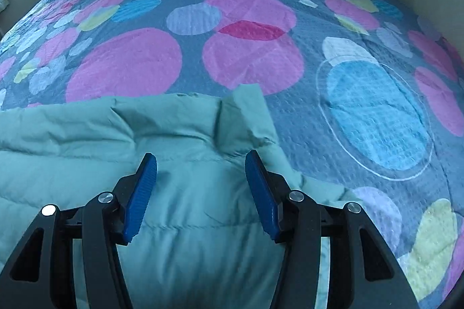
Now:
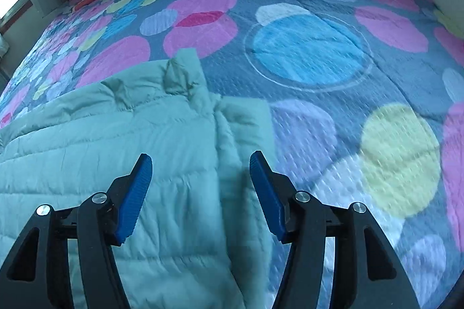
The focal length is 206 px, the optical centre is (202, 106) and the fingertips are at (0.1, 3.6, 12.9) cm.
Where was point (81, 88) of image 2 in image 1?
[79, 105]
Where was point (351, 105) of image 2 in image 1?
[415, 199]
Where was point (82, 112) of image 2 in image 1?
[79, 148]
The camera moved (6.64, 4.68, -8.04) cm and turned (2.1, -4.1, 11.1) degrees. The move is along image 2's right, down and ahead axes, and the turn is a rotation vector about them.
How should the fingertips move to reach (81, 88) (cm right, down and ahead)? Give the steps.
Same point in image 1: (79, 105)
Lens distortion: too large to triangulate
Depth ≈ 22.9 cm
Right of the camera ≈ -15.3 cm
Down from the camera ≈ -2.3 cm
From the fingertips = (right, down, depth) - fingertips = (-15.3, -2.3, 22.9) - (0.1, 3.6, 12.9) = (-15.4, -5.9, 10.0) cm
If I closed now, would that point be between the fingertips? no
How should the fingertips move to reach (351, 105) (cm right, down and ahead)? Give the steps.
Same point in image 1: (415, 199)
Lens distortion: too large to triangulate
Depth ≈ 15.2 cm
Right of the camera ≈ 13.7 cm
Down from the camera ≈ -0.1 cm
From the fingertips = (right, down, depth) - fingertips = (13.7, -0.1, 15.2) - (0.1, 3.6, 12.9) = (13.6, -3.7, 2.3) cm
If I closed now, would that point be between the fingertips? no
